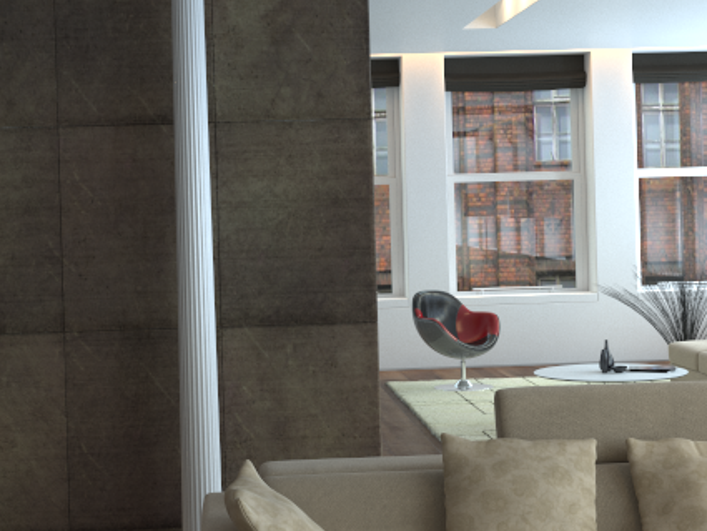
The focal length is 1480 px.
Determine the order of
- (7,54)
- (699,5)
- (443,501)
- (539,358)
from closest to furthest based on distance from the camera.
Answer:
1. (443,501)
2. (7,54)
3. (699,5)
4. (539,358)

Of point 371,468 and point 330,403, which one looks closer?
point 371,468

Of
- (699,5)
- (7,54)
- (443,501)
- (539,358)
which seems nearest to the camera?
(443,501)

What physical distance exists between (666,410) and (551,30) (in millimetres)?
7759

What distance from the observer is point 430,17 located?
1123cm

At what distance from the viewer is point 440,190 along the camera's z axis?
1415 cm

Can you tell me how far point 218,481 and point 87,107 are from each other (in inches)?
75.5

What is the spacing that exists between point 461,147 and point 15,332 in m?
8.00

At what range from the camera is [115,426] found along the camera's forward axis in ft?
23.6

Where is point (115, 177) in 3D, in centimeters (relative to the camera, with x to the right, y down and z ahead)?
(-116, -43, 716)

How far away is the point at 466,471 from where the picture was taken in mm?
4796

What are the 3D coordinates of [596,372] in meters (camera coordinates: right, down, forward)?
(1.64, 0.72, 10.10)

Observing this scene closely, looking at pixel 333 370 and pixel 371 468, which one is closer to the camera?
pixel 371 468

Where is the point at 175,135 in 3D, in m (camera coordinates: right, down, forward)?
(-0.84, -0.61, 6.94)

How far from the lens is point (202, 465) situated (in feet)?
22.8

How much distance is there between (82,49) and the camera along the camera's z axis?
23.4ft

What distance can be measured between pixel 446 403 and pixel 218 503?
6696 millimetres

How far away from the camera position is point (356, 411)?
7.31m

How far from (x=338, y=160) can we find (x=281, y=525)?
3192 mm

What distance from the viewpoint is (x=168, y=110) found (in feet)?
23.5

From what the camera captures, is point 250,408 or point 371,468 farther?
point 250,408

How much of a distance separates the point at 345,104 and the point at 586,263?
7.78 meters

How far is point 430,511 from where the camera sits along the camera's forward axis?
191 inches
